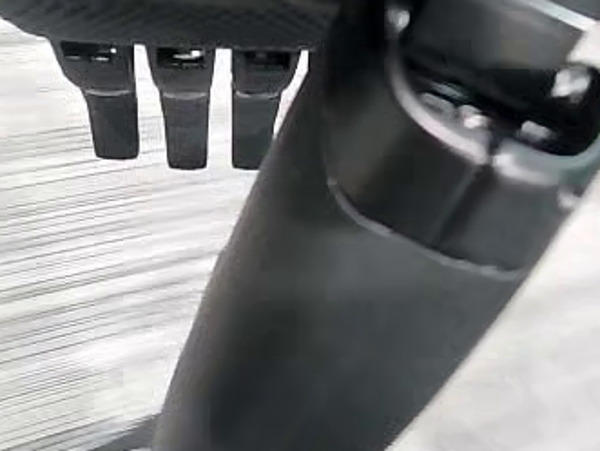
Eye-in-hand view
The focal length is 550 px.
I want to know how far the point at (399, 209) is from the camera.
Approximately 7 cm
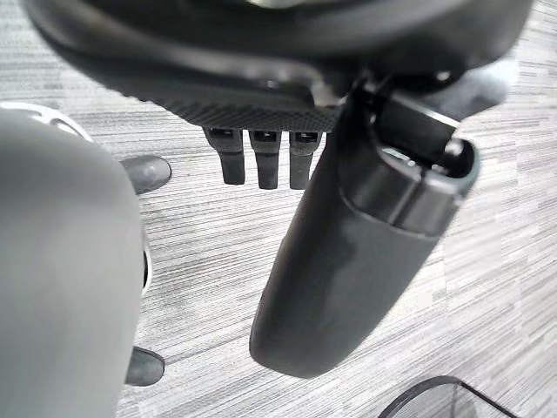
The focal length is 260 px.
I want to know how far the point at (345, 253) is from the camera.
Approximately 7 cm
